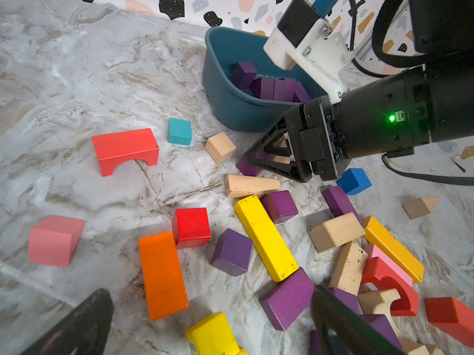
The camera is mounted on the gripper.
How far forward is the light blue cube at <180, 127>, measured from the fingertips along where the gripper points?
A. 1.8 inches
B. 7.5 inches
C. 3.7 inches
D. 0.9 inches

B

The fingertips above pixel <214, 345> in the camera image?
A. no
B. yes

B

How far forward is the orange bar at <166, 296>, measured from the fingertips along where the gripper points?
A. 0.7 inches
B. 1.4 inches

B

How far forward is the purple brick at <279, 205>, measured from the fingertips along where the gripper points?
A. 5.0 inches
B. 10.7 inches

A

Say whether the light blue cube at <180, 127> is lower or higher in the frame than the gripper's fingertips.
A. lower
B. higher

B

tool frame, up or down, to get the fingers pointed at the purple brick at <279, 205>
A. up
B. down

B

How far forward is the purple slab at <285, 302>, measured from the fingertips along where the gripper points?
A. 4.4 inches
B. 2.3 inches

B

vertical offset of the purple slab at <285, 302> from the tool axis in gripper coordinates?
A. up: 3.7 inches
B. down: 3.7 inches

B

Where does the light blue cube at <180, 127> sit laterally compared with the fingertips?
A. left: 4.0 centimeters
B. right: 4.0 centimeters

A

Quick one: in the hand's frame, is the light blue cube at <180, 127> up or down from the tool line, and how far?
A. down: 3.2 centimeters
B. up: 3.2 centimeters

B

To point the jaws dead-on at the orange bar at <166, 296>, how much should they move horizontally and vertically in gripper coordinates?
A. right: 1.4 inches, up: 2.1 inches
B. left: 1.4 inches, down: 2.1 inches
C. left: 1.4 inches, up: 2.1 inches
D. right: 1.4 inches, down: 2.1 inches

B

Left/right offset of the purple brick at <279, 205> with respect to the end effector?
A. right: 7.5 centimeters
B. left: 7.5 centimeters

A

